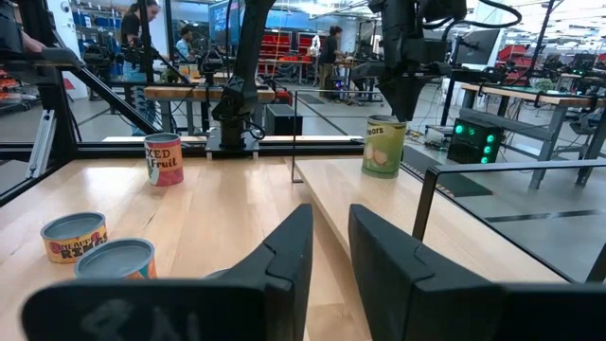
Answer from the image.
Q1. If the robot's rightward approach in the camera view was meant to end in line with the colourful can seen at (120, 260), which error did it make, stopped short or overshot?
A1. overshot

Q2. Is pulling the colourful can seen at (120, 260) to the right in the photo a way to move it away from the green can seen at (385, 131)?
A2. no

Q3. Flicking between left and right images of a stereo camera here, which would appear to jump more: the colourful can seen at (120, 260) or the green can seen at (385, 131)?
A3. the colourful can

